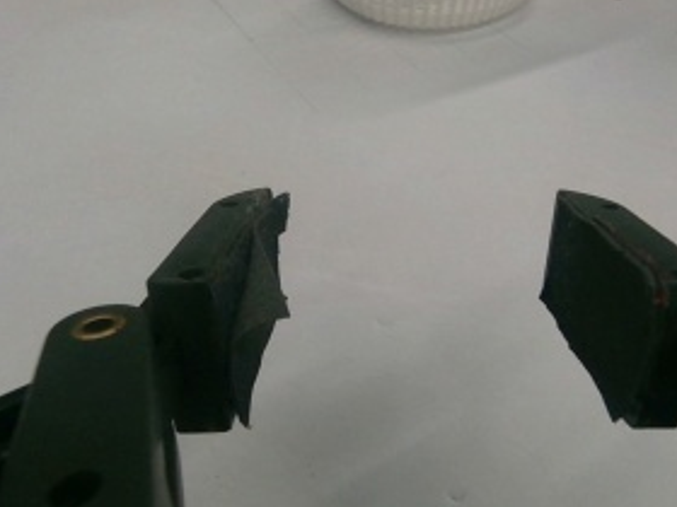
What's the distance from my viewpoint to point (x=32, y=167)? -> 21.1 cm
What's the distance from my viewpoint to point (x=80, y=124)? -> 22.8 cm
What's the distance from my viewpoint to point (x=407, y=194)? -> 19.9 cm
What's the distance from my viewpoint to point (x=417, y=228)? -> 18.8 cm
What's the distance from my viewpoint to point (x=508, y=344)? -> 15.7 cm
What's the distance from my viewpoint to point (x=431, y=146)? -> 21.7 cm
